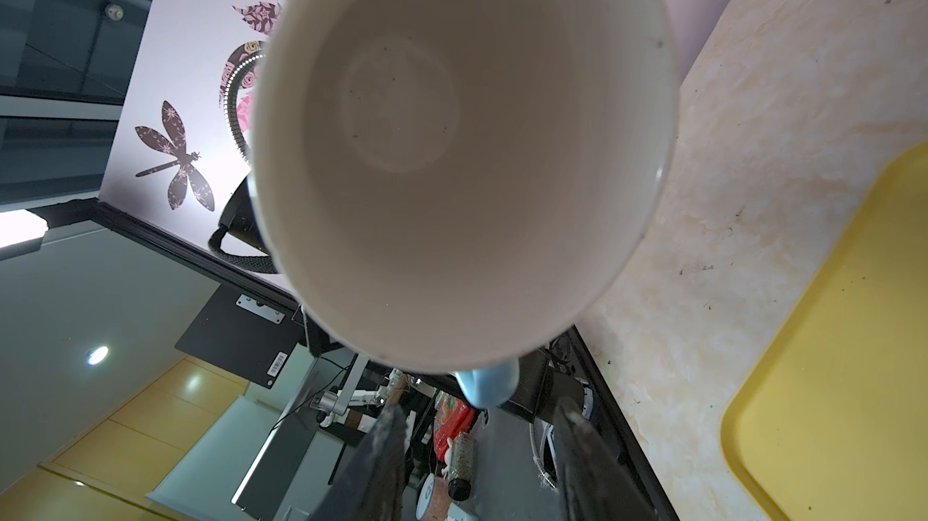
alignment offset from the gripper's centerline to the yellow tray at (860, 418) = 24.2 centimeters to the right, 11.7 centimeters down
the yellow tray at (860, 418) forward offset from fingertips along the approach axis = 8.8 centimeters
